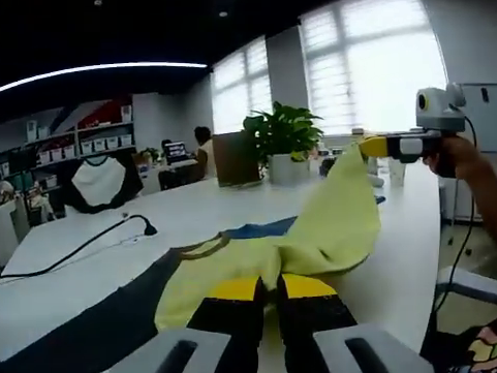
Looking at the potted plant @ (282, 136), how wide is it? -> 31 cm
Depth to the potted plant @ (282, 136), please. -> 95 cm
